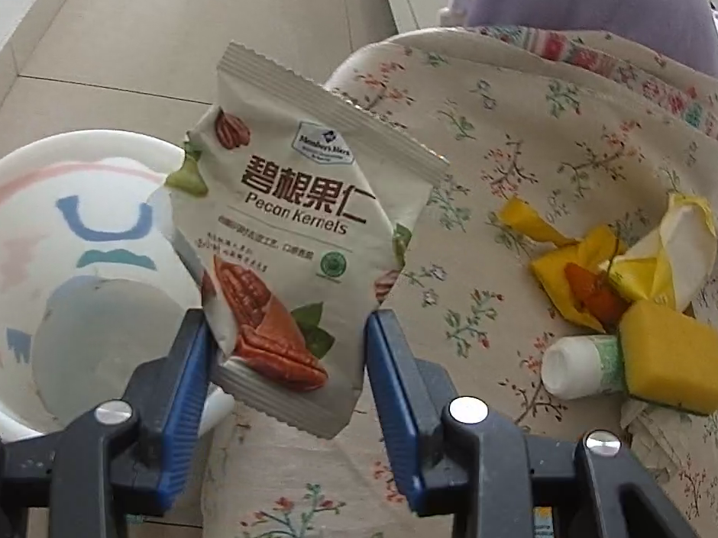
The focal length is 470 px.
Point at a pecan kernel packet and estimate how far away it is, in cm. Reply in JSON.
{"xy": [297, 196], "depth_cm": 11.7}
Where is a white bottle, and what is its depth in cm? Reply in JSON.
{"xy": [581, 365], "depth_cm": 22.2}
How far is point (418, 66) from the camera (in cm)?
32.8
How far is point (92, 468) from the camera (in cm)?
6.0
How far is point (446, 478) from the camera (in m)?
0.07
